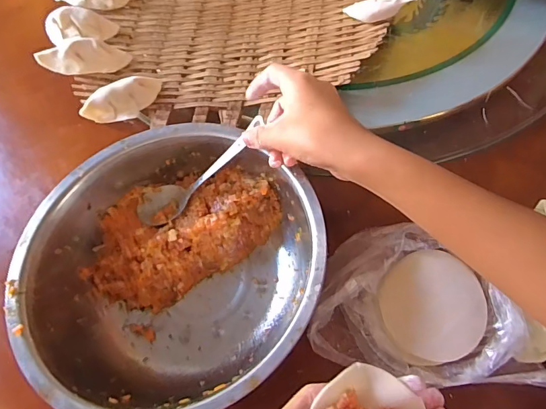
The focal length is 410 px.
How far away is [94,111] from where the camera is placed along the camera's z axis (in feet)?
1.357

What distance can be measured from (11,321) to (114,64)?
0.870 ft

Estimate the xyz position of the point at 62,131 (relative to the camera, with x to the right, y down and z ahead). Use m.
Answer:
(-0.238, -0.085, 0.509)

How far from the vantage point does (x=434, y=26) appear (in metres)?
0.449

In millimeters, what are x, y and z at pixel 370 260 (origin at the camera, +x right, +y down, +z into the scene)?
(85, 49, 342)

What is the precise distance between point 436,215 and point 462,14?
32.8cm

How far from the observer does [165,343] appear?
0.380 meters

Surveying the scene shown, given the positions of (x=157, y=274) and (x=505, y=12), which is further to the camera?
(x=505, y=12)

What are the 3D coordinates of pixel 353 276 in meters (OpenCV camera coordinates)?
(0.068, 0.060, 0.336)

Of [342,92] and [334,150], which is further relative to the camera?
[342,92]

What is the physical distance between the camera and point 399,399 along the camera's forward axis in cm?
25.6

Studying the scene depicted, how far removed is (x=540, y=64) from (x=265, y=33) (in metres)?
0.308

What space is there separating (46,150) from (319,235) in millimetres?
351

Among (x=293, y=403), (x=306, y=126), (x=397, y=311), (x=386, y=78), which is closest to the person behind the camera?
(x=293, y=403)

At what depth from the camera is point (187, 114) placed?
0.415 metres

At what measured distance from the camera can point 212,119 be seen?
0.408 m

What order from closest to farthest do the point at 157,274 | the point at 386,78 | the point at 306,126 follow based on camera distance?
the point at 306,126 < the point at 157,274 < the point at 386,78

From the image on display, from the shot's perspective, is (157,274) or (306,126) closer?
(306,126)

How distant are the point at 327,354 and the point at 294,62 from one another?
0.954 ft

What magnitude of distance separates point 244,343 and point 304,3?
0.379 metres

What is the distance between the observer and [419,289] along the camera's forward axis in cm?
33.1

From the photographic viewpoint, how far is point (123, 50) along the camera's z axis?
1.515 ft

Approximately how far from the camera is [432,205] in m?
0.256
